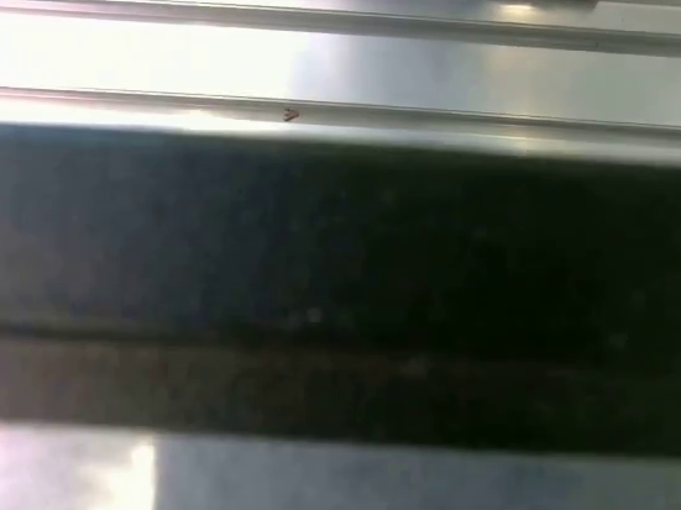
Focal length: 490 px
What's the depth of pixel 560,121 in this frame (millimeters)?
206

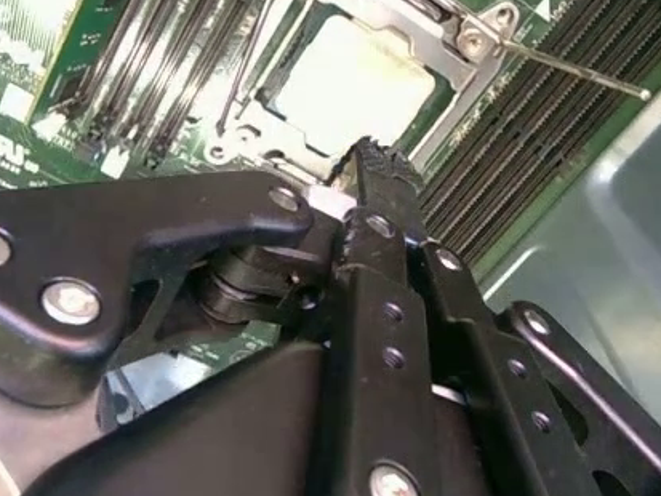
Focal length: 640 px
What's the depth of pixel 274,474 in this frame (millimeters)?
67

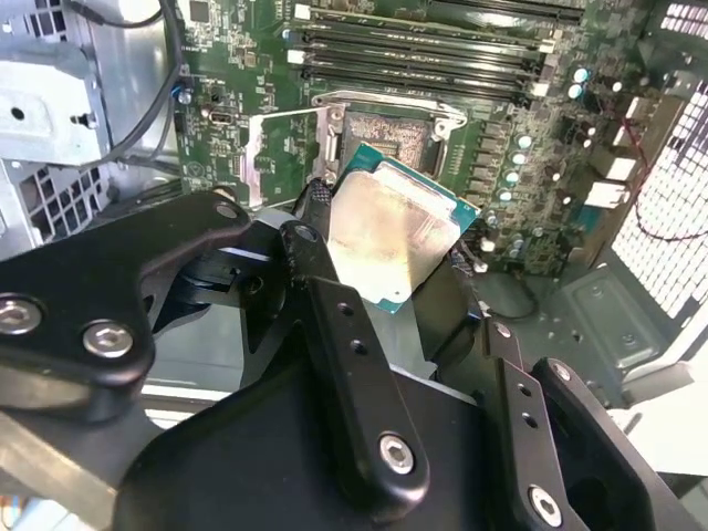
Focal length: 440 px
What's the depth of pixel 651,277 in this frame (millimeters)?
262

